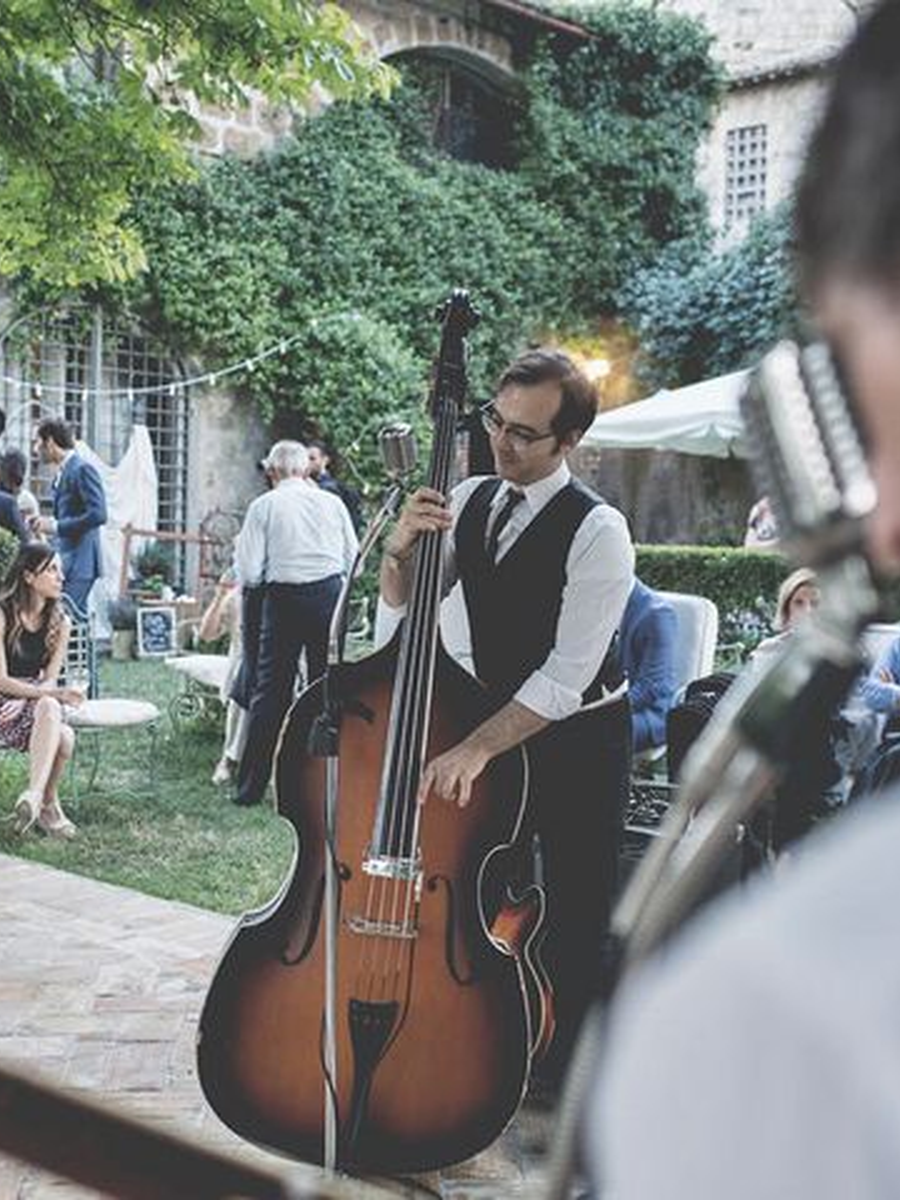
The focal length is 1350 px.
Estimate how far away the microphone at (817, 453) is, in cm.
76.3
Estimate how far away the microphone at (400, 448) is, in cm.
301.4
